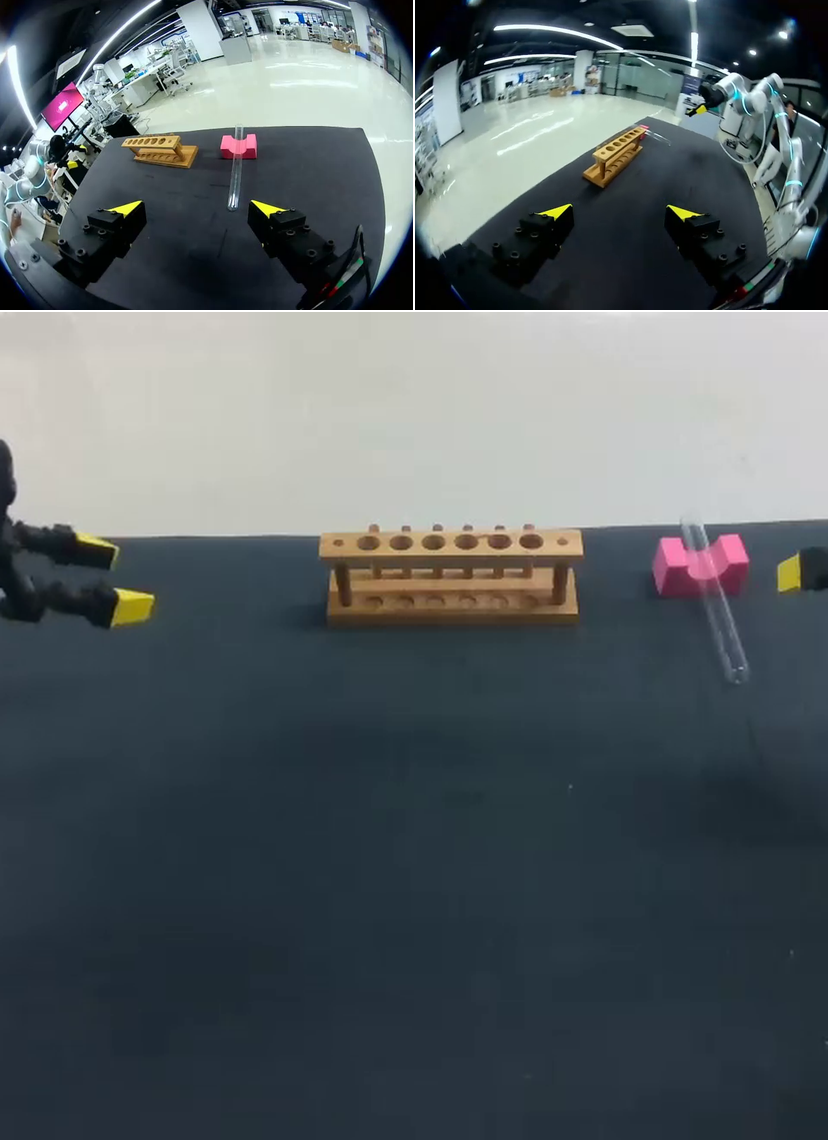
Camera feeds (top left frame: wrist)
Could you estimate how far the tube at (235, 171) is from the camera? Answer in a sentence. The tube at (235, 171) lies at roughly 31.1 cm from the camera.
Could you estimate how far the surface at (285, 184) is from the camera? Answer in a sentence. The surface at (285, 184) lies at roughly 25.1 cm from the camera.
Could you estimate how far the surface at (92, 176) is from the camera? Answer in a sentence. The surface at (92, 176) lies at roughly 54.4 cm from the camera.
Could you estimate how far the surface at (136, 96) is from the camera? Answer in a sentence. The surface at (136, 96) lies at roughly 326.2 cm from the camera.
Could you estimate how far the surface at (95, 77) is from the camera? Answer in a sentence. The surface at (95, 77) lies at roughly 181.7 cm from the camera.
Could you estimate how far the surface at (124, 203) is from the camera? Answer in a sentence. The surface at (124, 203) lies at roughly 36.2 cm from the camera.
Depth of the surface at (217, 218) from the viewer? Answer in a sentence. Relative to the camera, the surface at (217, 218) sits at a depth of 25.8 cm.
